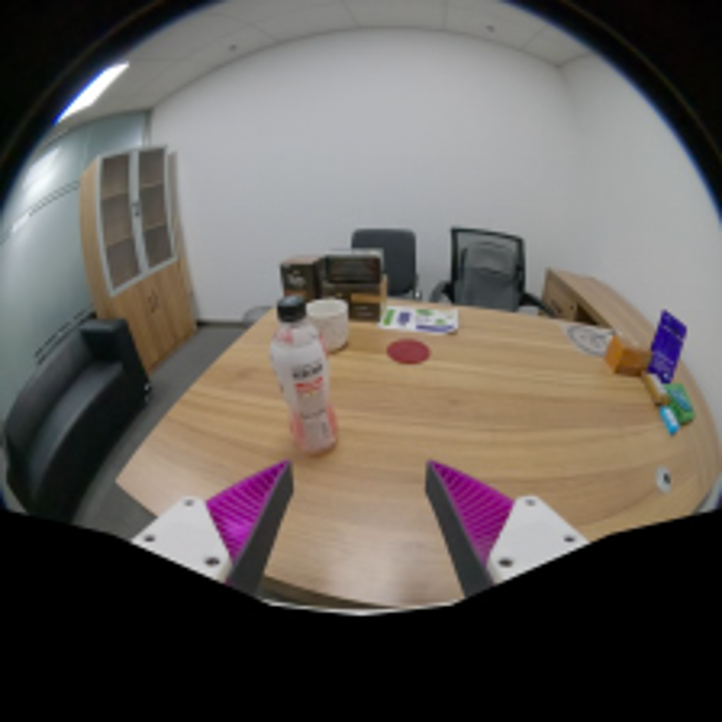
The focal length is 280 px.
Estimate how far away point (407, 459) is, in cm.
35.8
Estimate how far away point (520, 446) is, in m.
0.356
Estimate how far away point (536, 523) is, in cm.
7.5
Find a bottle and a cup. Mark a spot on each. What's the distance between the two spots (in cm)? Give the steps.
Bottle: pixel (298, 359), depth: about 28.2 cm
Cup: pixel (330, 317), depth: about 53.4 cm
Difference across the image: about 8.1 cm
Depth difference = 53.4 - 28.2 = 25.2 cm
Distance = sqrt(difference across the image^2 + depth difference^2) = sqrt(8.1^2 + 25.2^2) = 26.5 cm
